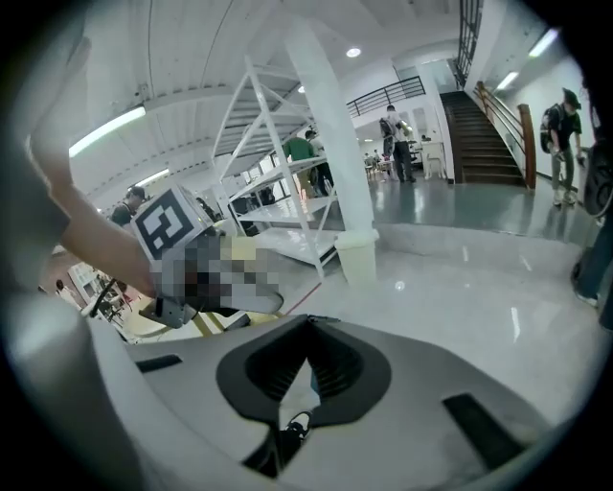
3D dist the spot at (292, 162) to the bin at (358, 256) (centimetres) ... 86
